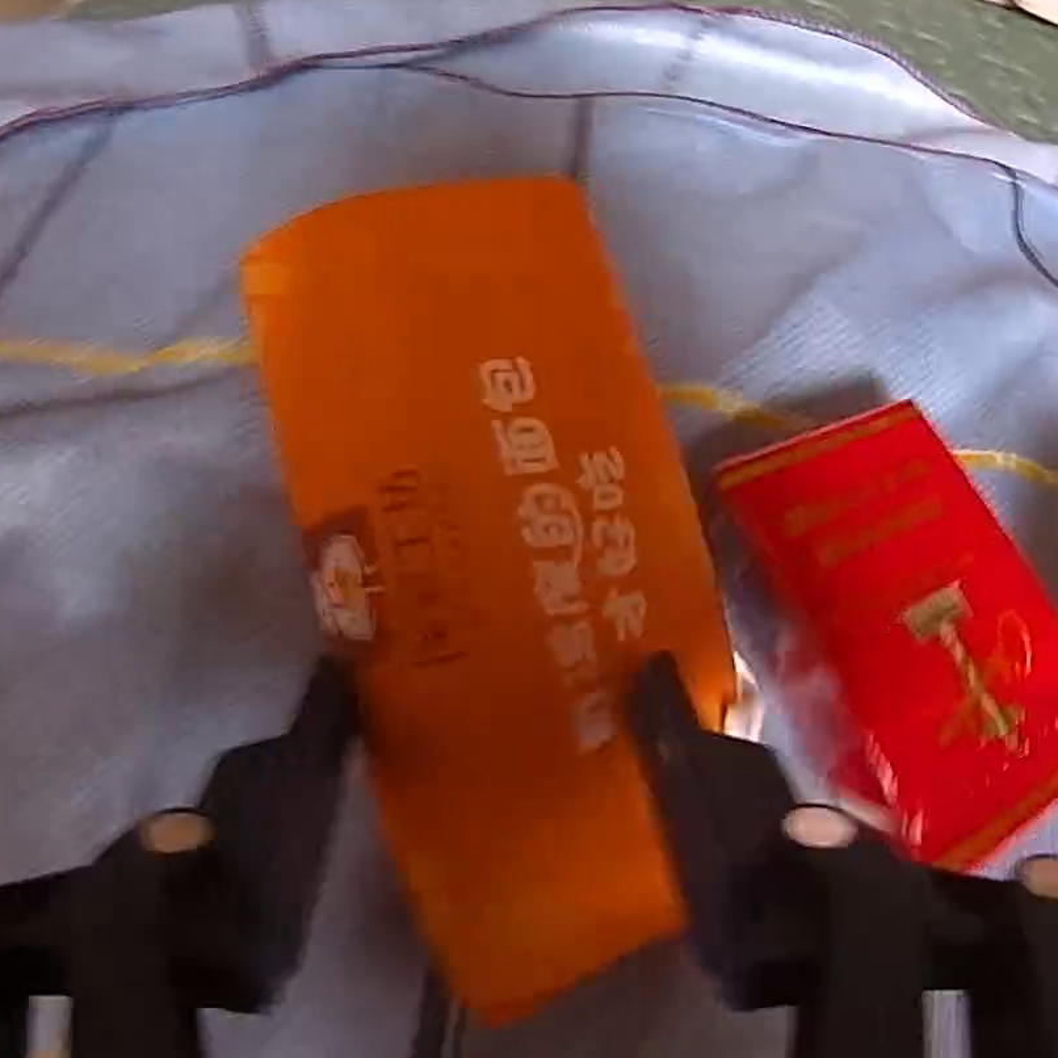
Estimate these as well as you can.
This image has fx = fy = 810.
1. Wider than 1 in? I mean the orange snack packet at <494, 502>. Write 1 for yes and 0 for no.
1
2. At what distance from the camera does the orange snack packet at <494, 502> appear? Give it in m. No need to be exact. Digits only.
0.12
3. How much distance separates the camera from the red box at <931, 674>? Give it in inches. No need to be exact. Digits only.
5
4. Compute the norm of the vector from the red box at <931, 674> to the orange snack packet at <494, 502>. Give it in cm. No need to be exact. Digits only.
8
